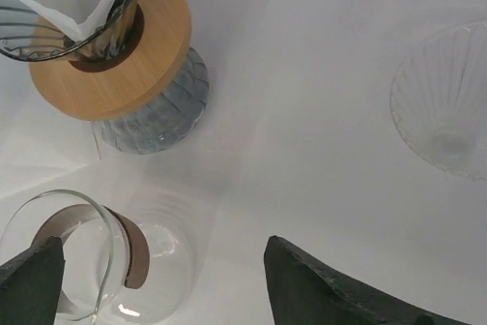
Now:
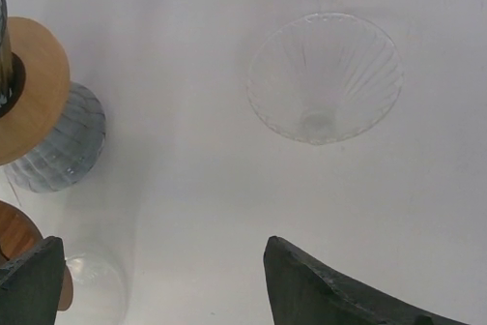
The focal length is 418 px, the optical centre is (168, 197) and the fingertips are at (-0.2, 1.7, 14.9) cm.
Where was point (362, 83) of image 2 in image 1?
out of view
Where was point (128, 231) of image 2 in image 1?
[208, 213]
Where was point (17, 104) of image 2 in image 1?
[129, 59]
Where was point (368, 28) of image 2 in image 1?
out of view
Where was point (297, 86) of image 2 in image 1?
[442, 99]
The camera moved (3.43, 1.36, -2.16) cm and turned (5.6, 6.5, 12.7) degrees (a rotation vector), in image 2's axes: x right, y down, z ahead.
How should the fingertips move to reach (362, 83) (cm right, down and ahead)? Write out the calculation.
Same point in image 1: out of view, so can't triangulate
Depth by eye ≈ 29.6 cm
Right of the camera = (x - centre x) * depth / focal length = (362 - 168) * 29.6 / 418 = 13.7 cm
Down from the camera = (y - centre y) * depth / focal length = (83 - 197) * 29.6 / 418 = -8.1 cm
From the fingertips = (right, down, depth) - fingertips = (13.7, -8.1, 29.6) - (-0.2, 1.7, 14.9) = (13.9, -9.8, 14.7) cm
Between the fingers? no
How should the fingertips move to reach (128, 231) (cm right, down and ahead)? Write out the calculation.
Same point in image 1: (208, 213)
Lens distortion: small
Without the rotation = (208, 213) rotated by (-5.6, -6.5, -12.7) degrees = (168, 250)
Parallax in x = 168 - 128 = 40 px
Pixels from centre = 168 - 168 = 0 px
Depth = (focal length * move right - pixels from centre * move ahead) / parallax = (418 * 3.43 - 0 * (-2.16)) / 40 = (1433.74 - 0) / 40 = 1433.74 / 40 = 35.8 cm
Right of the camera = (x - centre x) * depth / focal length = (128 - 168) * 35.8 / 418 = -3.4 cm
Down from the camera = (y - centre y) * depth / focal length = (231 - 197) * 35.8 / 418 = 2.9 cm
From the fingertips = (right, down, depth) - fingertips = (-3.4, 2.9, 35.8) - (-0.2, 1.7, 14.9) = (-3.2, 1.2, 20.9) cm
Between the fingers? no
